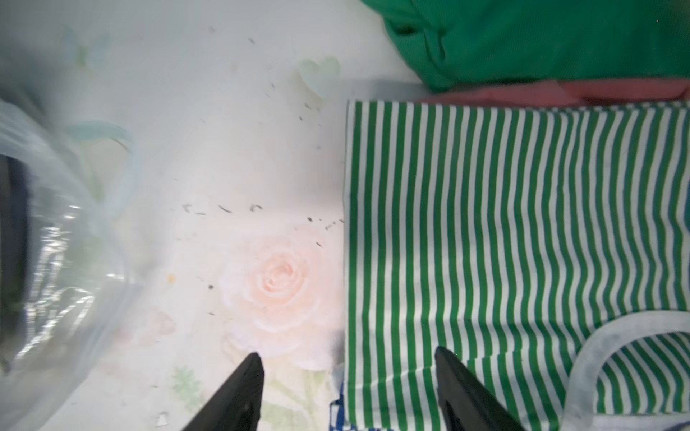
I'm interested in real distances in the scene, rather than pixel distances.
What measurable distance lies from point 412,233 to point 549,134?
0.112m

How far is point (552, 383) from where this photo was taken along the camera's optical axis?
0.481 feet

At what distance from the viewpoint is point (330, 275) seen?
0.194 meters

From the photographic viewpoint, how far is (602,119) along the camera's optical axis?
6.45 inches

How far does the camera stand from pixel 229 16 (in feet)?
0.646

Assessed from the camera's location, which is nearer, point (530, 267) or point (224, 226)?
point (530, 267)

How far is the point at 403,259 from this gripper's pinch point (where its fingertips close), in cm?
8.0

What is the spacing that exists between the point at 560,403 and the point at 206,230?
0.849ft

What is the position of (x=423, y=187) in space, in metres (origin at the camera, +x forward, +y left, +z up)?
(0.164, -0.052, 0.021)

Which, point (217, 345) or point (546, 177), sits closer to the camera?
point (546, 177)

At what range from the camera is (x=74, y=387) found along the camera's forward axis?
188 mm

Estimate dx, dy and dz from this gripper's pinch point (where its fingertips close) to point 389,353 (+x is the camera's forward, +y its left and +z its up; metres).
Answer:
(0.059, -0.026, -0.028)

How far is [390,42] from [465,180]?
0.124 meters

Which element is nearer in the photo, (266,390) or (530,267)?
(530,267)

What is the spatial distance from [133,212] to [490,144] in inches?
10.70

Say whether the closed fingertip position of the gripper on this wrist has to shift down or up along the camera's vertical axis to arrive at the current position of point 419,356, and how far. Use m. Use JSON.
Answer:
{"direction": "down", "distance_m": 0.029}

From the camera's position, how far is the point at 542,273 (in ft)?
0.529

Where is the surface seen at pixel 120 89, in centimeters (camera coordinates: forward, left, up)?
(19.4, 18.2, 9.9)

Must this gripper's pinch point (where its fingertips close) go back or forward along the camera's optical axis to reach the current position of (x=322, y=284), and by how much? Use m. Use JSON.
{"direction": "forward", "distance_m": 0.099}

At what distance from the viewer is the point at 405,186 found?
163 millimetres

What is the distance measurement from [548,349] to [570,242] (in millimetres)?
68

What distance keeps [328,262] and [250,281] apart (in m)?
0.063

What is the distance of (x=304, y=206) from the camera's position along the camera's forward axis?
195 millimetres

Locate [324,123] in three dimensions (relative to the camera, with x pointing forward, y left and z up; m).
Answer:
(0.197, 0.018, 0.074)

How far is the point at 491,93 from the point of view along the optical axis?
17.7cm
